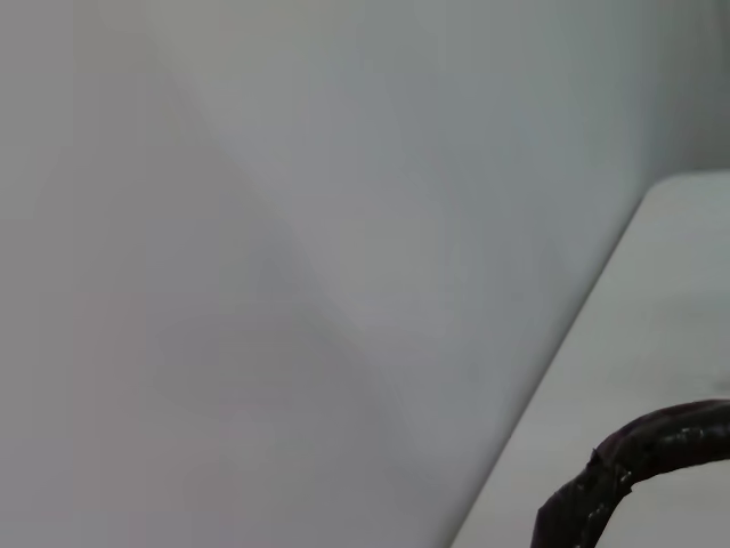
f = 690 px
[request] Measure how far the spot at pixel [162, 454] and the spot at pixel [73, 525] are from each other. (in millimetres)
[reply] 50 millimeters
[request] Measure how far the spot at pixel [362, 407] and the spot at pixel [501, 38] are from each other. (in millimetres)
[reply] 297 millimeters
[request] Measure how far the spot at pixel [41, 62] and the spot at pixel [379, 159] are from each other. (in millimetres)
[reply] 212 millimeters
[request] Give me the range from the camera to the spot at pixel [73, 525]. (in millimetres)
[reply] 316 millimeters
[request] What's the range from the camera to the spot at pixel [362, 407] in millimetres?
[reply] 451 millimeters
